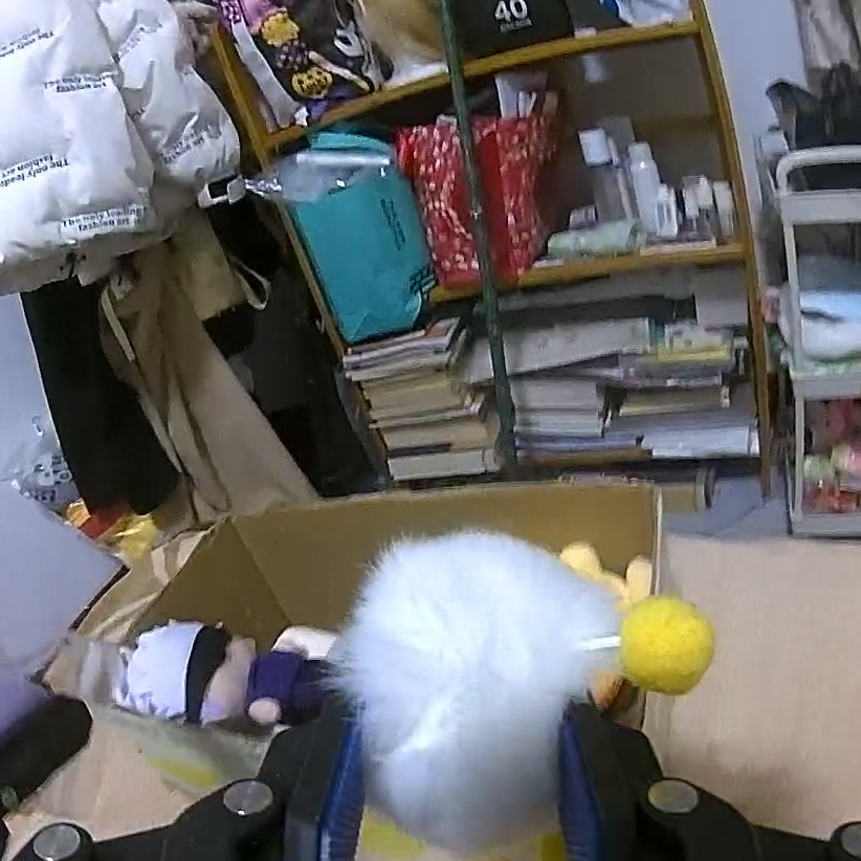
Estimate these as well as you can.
- Width of the fluffy white plush located at (459, 658) please. In cm, please. No need to be exact.
- Probably around 4cm.
- How far away does the fluffy white plush located at (459, 658) sit from the point where this was shot? In cm, please. No need to be exact.
- 10cm from the camera.
